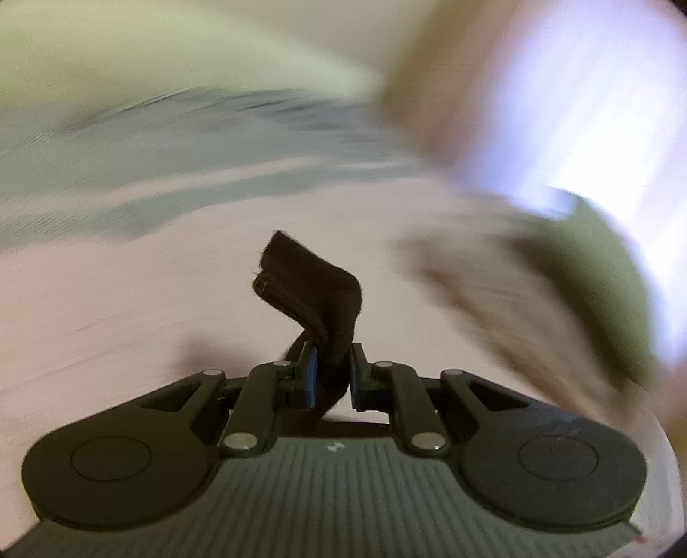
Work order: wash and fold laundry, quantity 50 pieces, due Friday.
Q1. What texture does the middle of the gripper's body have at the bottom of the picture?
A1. It has a pattern of fine parallel ridges.

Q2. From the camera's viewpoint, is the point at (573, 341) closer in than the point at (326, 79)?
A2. Yes.

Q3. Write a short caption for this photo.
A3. A robot gripper holds up a piece of dark fabric above a pale, blurry surface.

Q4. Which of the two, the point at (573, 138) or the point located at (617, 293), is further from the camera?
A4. The point at (573, 138), I'd say.

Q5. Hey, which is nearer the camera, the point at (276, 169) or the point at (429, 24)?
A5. The point at (276, 169), I think.

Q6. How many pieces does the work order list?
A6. The work order lists 50 pieces.

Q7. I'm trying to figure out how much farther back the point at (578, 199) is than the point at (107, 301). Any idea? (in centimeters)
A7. I'd say 30.9cm.

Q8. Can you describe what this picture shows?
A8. A black gripper pinches a folded piece of dark cloth between its fingers, with a blurred background of pale bedding-like fabric, a green cushion-like shape and bright light coming through a curtain at the upper right.

